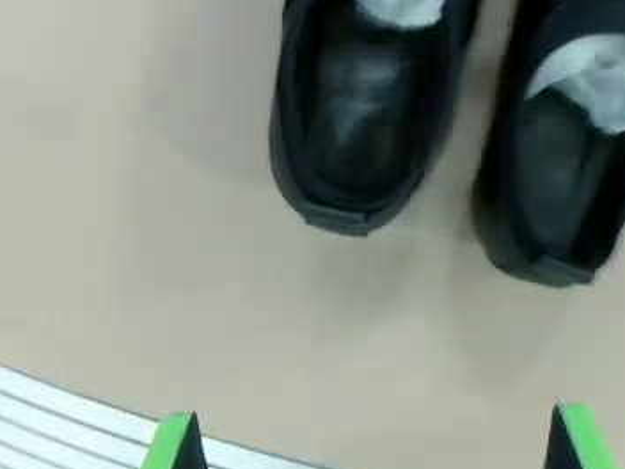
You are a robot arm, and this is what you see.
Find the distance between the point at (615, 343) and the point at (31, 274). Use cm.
roughly 35.3cm
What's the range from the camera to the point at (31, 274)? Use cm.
It's about 37.0cm away.
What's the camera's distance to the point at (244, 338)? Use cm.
Roughly 36.5cm.
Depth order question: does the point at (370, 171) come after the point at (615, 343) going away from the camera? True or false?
False
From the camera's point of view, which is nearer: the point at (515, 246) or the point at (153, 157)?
That's the point at (515, 246).
